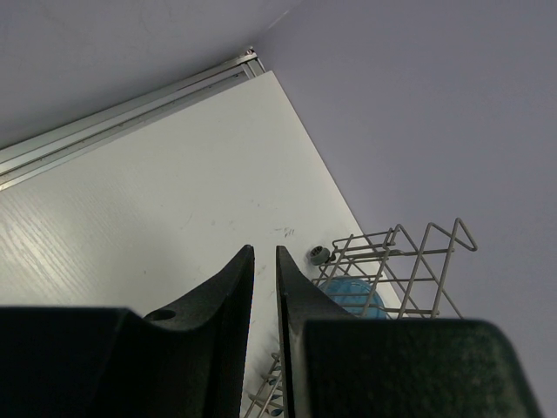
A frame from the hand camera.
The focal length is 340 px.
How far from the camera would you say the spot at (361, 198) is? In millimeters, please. 655 mm
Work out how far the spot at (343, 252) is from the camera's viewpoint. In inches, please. 24.1 in
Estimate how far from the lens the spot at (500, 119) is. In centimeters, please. 45.8 cm
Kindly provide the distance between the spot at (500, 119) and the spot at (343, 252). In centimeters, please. 31.2 cm
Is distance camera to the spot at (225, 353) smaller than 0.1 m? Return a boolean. true
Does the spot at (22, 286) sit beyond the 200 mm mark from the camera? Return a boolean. true
